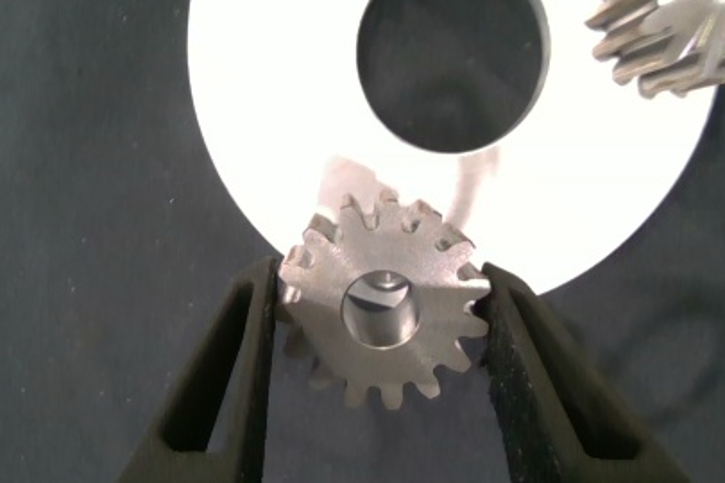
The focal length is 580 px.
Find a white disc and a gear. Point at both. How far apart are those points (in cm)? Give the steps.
White disc: at (548, 194), depth ≈ 15.9 cm
Gear: at (373, 272), depth ≈ 10.9 cm
Offset in the image plane ≈ 5.7 cm
Depth offset = 15.9 − 10.9 = 5.0 cm
Total distance = √(offset in the image plane² + depth offset²) = √(5.7² + 5.0²) = 7.6 cm
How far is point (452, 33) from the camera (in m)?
0.155
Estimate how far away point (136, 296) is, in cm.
17.3
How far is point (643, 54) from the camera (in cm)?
13.1
